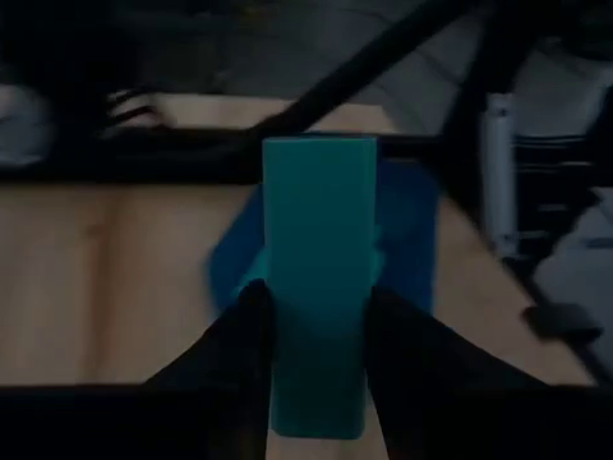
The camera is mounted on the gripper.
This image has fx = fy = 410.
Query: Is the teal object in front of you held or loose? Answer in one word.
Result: Held
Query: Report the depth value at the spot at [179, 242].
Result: The camera is 327 mm from the spot at [179, 242].
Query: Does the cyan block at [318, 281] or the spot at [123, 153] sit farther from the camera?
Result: That would be the spot at [123, 153].
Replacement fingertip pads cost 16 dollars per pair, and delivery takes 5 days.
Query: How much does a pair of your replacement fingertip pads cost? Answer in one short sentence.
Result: A pair of replacement fingertip pads costs 16 dollars.
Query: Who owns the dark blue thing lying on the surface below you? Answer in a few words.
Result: Can't tell from the photo.
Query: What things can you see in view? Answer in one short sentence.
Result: I can see a teal block, dark gripper fingers, a dark blue object, a pale wooden-looking surface and some black bars.
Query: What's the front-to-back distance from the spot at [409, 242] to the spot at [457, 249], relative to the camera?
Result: The spot at [457, 249] is farther by 64 mm.
